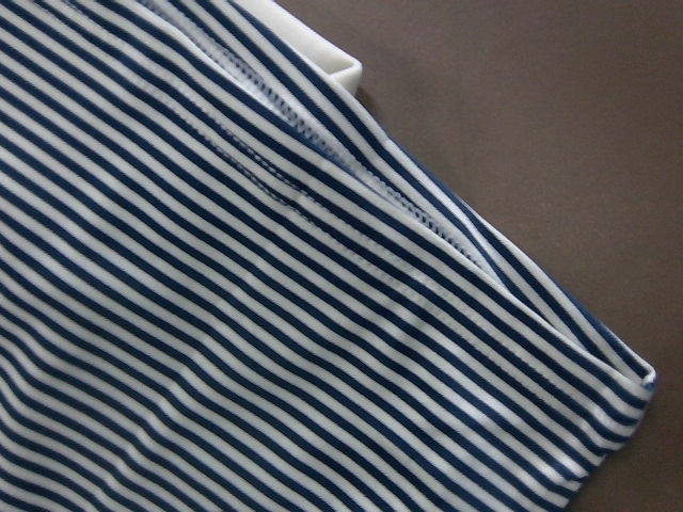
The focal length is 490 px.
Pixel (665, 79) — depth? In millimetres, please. It's about 160 millimetres away.
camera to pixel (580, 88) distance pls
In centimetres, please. Roughly 16.1 centimetres.
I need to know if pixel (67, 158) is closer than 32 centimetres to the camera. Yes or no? yes
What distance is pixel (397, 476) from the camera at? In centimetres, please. Depth: 16.1 centimetres.
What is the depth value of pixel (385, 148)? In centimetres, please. Close to 15.6 centimetres.
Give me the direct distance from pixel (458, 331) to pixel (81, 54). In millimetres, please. Looks like 151 millimetres.
